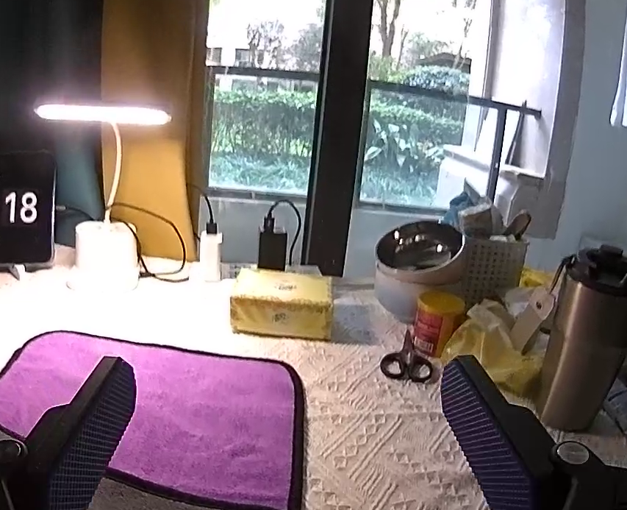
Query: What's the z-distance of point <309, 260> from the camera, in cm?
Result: 79.4 centimeters
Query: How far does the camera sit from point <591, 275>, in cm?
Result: 34.5 centimeters
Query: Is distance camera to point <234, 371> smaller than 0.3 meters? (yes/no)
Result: no
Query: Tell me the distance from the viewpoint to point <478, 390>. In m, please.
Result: 0.102 meters
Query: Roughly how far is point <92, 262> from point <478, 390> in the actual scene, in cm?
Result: 61.3 centimeters
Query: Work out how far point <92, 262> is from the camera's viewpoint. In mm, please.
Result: 599 millimeters
